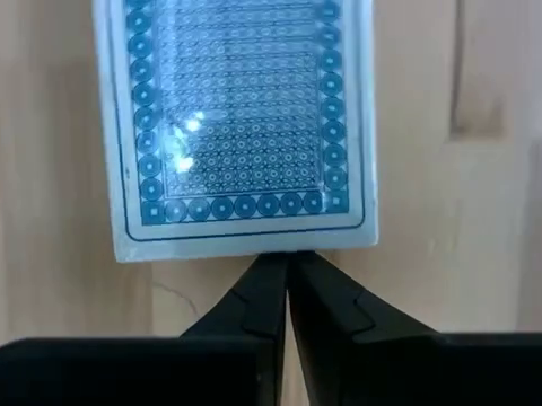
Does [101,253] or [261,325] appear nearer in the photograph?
[261,325]

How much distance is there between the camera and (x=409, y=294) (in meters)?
0.13

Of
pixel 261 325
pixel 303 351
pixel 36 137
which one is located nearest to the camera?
pixel 261 325

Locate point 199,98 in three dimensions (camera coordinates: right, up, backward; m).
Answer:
(-0.018, 0.027, -0.093)

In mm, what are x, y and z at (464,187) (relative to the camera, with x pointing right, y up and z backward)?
(64, 5, -123)

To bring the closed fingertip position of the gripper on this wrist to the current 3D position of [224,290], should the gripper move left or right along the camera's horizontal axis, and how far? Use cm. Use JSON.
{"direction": "left", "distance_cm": 2.2}

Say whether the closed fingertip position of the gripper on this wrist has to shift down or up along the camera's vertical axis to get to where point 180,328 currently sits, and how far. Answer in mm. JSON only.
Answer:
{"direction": "down", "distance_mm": 23}

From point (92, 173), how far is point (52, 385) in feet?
0.29

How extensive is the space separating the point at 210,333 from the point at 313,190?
0.164ft

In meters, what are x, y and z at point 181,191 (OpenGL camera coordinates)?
(-0.023, 0.003, -0.095)

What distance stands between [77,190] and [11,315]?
0.05 metres

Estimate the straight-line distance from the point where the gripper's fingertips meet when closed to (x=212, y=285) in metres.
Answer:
0.03

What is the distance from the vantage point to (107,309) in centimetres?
11.7

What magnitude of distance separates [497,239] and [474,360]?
0.348 feet

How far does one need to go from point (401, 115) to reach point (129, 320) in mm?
110

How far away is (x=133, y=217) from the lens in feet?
0.31

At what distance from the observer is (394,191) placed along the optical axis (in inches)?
4.76

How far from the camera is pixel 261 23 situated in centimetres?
9.2

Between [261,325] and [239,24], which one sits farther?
[239,24]

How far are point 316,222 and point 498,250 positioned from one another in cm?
7.2

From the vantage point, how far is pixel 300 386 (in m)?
0.12

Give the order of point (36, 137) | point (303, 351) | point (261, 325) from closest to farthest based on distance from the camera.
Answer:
point (261, 325), point (303, 351), point (36, 137)

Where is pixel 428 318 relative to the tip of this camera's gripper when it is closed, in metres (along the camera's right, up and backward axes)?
(0.047, -0.021, -0.018)

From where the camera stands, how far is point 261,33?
0.303ft

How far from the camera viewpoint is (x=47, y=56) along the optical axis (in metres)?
0.11

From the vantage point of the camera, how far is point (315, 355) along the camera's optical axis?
76 millimetres

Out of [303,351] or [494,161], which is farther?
[494,161]
